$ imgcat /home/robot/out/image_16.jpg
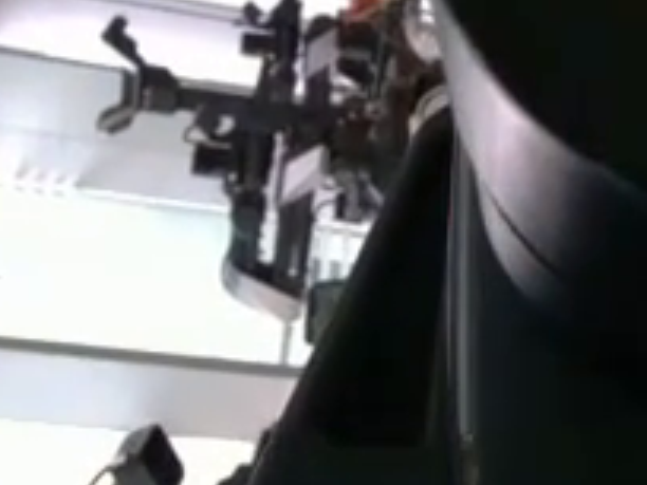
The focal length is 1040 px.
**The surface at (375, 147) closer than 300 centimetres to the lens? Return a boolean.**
True

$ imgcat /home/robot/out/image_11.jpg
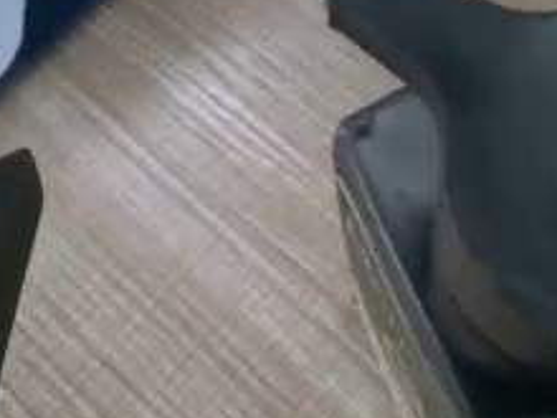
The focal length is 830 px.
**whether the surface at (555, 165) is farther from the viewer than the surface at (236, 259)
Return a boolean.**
False

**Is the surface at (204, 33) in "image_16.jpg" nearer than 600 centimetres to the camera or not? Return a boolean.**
True

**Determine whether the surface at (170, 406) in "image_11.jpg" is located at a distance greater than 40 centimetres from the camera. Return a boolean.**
False

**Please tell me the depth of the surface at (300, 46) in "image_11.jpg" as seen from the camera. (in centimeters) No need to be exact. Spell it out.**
Twenty-three centimetres

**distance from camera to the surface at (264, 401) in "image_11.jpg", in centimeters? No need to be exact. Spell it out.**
Twenty centimetres

